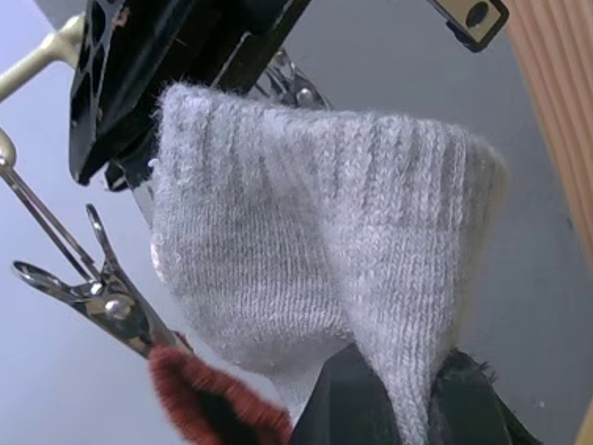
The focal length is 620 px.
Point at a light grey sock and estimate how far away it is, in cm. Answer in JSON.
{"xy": [386, 200], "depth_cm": 7.5}
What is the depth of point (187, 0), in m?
0.10
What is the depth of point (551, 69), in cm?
33.5
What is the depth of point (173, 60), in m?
0.11
